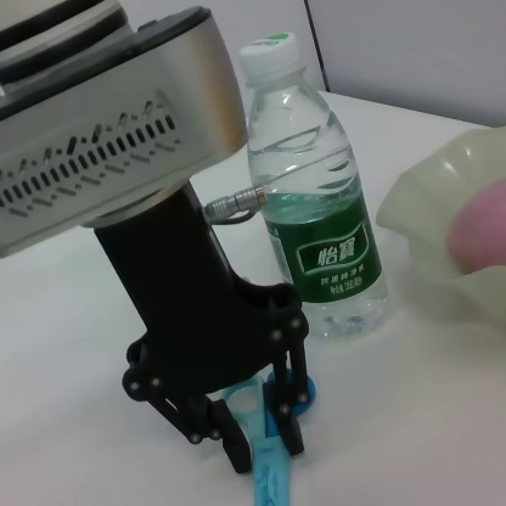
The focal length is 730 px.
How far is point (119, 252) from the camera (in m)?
0.294
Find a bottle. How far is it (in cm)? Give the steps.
Pixel: (314, 208)
Endpoints: (269, 36), (344, 337)
Apparent size = √((344 − 269)² + (337 − 36)²) = 310 px
True size ≈ 18.1 cm
Depth = focal length × true size ÷ apparent size = 730 × 18.1 ÷ 310 = 42.6 cm
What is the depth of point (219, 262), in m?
0.305
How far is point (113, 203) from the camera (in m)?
0.253
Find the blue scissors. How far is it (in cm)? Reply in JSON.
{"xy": [274, 481], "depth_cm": 34.9}
